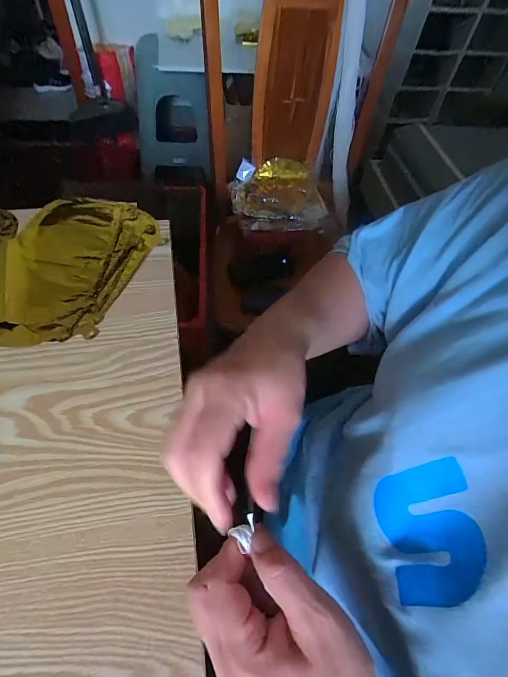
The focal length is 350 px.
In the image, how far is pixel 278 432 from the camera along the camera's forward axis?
0.212 meters

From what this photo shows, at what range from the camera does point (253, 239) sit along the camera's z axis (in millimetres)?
893

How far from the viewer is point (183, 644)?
23.9 cm

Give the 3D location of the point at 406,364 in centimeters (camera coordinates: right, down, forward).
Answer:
(11.1, 1.8, 26.5)

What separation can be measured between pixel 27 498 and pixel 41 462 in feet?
0.091

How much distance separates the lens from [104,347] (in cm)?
35.8

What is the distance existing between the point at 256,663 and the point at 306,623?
0.030 meters

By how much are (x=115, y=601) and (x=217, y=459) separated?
160 mm

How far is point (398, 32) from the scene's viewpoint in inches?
37.34

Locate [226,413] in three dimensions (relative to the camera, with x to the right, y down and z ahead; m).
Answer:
(-0.015, 0.041, 0.194)

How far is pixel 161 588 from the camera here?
255mm

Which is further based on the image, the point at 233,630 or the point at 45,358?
the point at 45,358

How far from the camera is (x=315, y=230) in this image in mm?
918

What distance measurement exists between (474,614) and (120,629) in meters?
0.219

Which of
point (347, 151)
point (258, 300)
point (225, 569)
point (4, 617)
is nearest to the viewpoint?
point (225, 569)

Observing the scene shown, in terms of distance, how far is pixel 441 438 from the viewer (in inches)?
8.62

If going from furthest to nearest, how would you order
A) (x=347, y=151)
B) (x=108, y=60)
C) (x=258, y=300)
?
(x=108, y=60) > (x=347, y=151) > (x=258, y=300)

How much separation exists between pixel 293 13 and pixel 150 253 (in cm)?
85.8

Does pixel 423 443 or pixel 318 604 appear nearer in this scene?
pixel 318 604

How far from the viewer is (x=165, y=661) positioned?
234 millimetres

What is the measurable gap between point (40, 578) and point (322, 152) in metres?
1.092

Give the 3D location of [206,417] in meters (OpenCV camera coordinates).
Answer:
(-0.026, 0.043, 0.192)

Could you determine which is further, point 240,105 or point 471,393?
point 240,105
